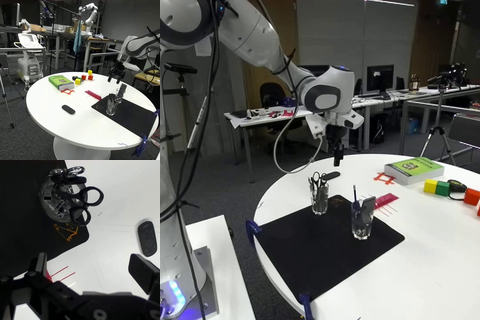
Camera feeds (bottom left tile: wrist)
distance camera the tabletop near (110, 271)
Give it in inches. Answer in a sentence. From where the picture was taken, the tabletop near (110, 271) is about 20.5 in away.
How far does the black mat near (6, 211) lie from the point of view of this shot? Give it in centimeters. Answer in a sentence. Along the camera's viewing axis, the black mat near (6, 211) is 35.2 cm out.
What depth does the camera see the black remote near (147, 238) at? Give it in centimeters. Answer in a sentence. The range from the camera to the black remote near (147, 238) is 52.1 cm.
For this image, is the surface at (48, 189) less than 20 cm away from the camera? no
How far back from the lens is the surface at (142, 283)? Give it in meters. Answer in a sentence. The surface at (142, 283) appears at a camera distance of 0.147 m.
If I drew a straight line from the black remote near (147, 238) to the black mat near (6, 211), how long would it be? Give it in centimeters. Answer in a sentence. The direct distance between the black remote near (147, 238) and the black mat near (6, 211) works out to 41.3 cm.
